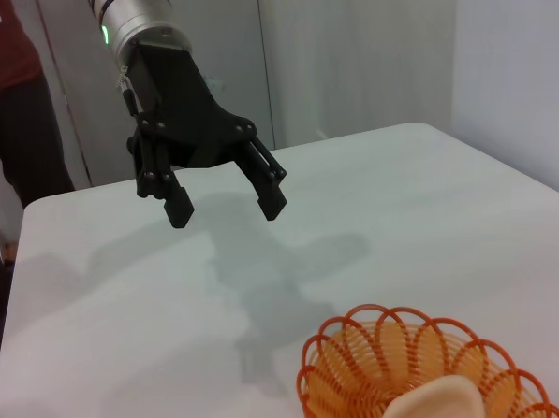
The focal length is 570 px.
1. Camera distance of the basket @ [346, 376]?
38.4 cm
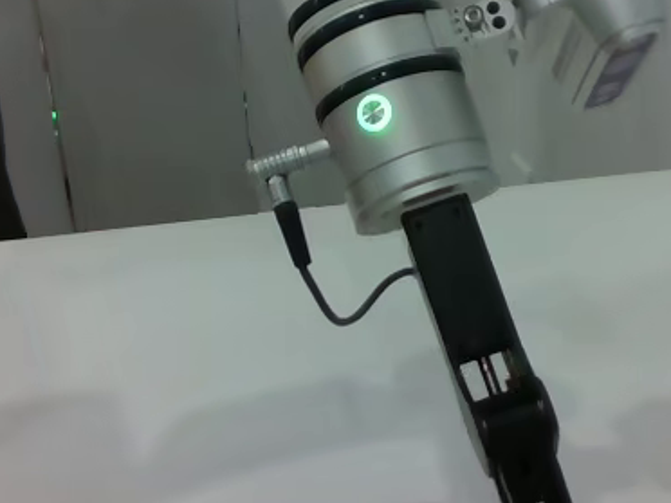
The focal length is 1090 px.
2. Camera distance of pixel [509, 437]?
34.4 cm
